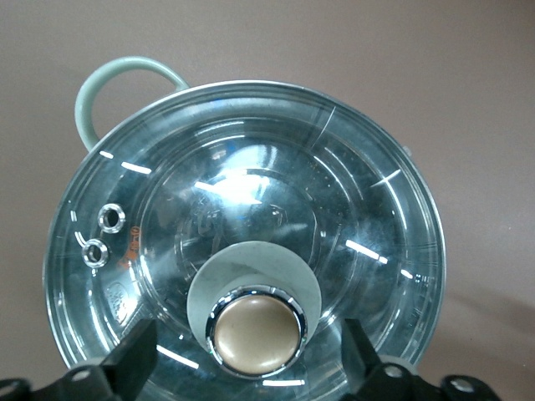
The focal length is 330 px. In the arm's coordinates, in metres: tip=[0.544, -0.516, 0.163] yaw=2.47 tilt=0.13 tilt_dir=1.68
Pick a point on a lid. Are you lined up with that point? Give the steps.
Lid: pixel (223, 164)
Spot straight below the gripper: (249, 326)
Gap right in the picture: about -0.013 m
Gap up in the picture: about 0.079 m
Picture right, in the arm's axes = (cos(yaw), sin(yaw)) = (cos(2.47), sin(2.47)) = (-0.783, 0.622)
Picture up, in the arm's axes = (-sin(yaw), cos(yaw)) = (-0.622, -0.783)
Move = gap right * picture right + gap up * picture up = -0.013 * (-0.783, 0.622) + 0.079 * (-0.622, -0.783) = (-0.039, -0.070) m
Target = tip + move = (0.544, -0.516) + (-0.039, -0.070) = (0.505, -0.586) m
Length of the move = sqrt((-0.039)^2 + (-0.070)^2) = 0.080 m
Lined up (within 0.02 m)? 0.080 >= 0.02, so no
